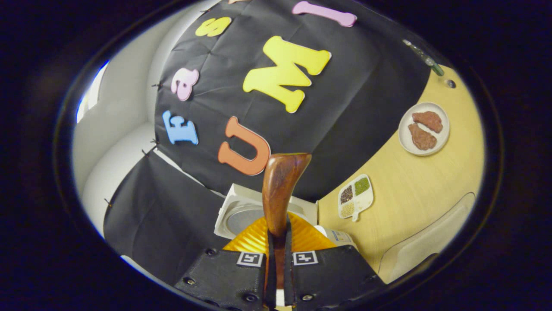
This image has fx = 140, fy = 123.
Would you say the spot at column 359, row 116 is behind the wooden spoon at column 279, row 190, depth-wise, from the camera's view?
yes

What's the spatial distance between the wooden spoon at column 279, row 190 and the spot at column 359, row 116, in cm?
The estimated distance from the spot at column 359, row 116 to the wooden spoon at column 279, row 190 is 56.0 cm.

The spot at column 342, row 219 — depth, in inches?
Along the camera's viewing axis, the spot at column 342, row 219 is 17.4 in out.

